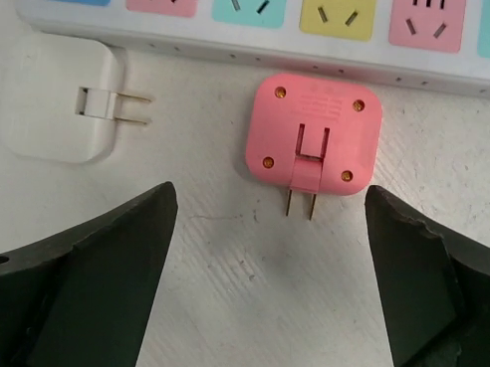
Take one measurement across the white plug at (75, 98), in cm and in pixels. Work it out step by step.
True span ~ 6.5 cm
Opposite edges: (66, 161), (84, 39)
Span in the image = sqrt((84 - 66)**2 + (161 - 39)**2) = 123 px
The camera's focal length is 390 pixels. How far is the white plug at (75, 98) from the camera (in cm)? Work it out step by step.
Distance = focal length * true span / span in the image = 390 * 6.5 / 123 = 20.6 cm
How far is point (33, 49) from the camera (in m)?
0.203
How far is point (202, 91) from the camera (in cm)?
21.4
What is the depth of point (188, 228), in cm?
21.3
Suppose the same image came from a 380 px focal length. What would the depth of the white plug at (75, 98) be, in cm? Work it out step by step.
Distance = focal length * true span / span in the image = 380 * 6.5 / 123 = 20.1 cm
